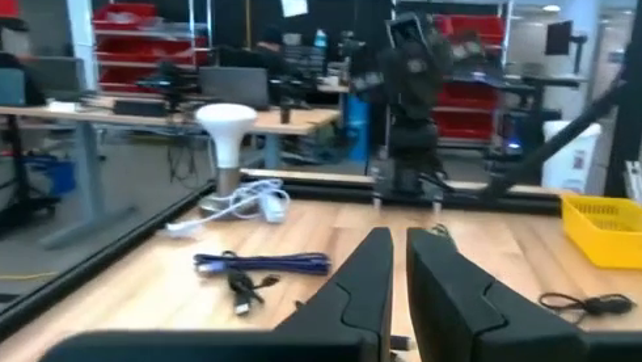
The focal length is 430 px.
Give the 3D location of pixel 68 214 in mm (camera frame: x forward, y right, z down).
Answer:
(3015, -1683, 224)

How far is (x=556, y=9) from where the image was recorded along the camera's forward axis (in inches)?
160.76

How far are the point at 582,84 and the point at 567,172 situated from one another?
2.433ft

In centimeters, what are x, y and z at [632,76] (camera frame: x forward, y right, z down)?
(62.5, 49.7, -16.7)

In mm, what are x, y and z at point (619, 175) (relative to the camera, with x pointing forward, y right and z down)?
(668, 505, -10)

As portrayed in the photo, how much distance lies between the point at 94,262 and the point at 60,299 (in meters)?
0.060

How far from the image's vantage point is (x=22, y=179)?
110.00 inches

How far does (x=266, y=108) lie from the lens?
2.436 m

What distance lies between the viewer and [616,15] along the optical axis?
12.593 ft

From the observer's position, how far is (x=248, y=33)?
4.804 m

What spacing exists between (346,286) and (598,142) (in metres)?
3.975

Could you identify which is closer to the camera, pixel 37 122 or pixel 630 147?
pixel 630 147

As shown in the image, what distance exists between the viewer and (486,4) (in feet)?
13.802

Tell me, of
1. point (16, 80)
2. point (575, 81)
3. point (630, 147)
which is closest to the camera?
point (630, 147)

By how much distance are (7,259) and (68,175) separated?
991mm

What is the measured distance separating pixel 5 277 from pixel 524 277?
2.486 metres

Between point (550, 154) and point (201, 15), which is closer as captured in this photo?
point (550, 154)

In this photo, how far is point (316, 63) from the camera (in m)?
4.307

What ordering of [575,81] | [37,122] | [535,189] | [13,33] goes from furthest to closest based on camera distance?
[575,81] → [37,122] → [13,33] → [535,189]

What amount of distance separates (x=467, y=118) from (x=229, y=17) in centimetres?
286.5

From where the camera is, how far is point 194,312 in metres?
0.450

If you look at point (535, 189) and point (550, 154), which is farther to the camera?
point (535, 189)

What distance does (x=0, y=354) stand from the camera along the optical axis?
395 mm
